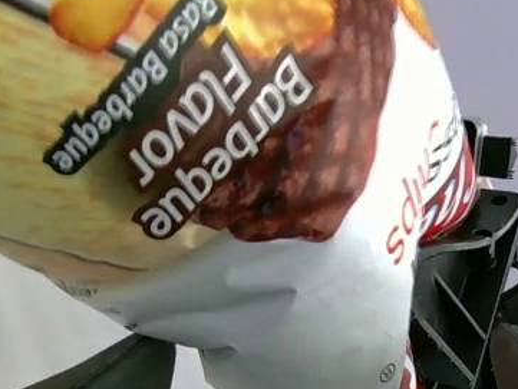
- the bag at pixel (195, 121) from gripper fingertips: 0.078 meters
